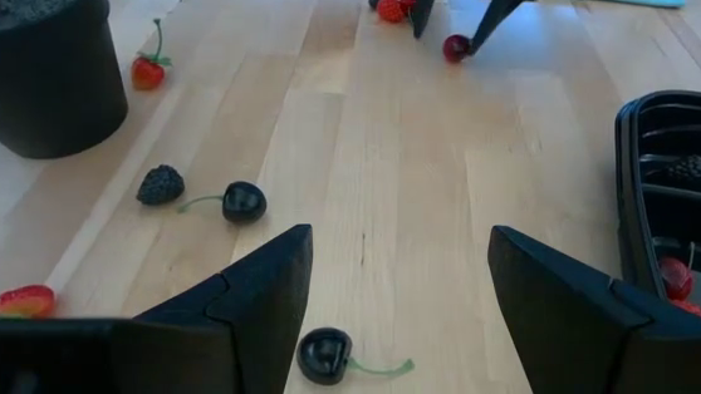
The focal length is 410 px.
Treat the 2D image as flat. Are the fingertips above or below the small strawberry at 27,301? above
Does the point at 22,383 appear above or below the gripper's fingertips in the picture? below
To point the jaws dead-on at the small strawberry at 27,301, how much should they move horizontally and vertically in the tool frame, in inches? left: 6.7 inches, then down: 2.7 inches
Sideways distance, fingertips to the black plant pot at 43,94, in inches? left: 7.7 inches
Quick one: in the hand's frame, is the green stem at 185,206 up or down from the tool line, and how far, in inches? down: 1.9 inches
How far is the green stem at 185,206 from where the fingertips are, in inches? 7.3 inches
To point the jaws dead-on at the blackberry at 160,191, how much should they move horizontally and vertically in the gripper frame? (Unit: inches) left: 5.3 inches, then down: 1.5 inches
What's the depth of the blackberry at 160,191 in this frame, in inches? 9.5 inches
